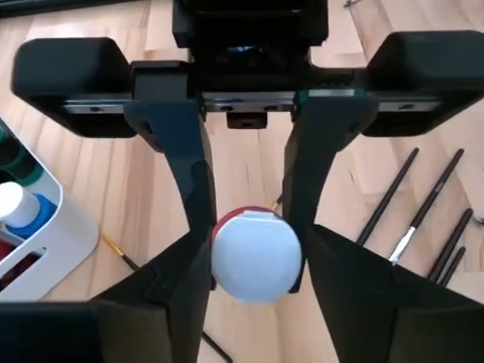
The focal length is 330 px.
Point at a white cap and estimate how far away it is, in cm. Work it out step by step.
Position in the image: (12, 206)
Endpoints: (4, 220), (21, 186)
Apparent span = sqrt((21 - 4)^2 + (220 - 186)^2) = 38 px
Actual span: about 2.5 cm
Depth = focal length * actual span / apparent span = 330 * 2.5 / 38 = 21.7 cm
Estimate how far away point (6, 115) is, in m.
0.403
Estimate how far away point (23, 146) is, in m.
0.316
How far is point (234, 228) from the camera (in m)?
0.093
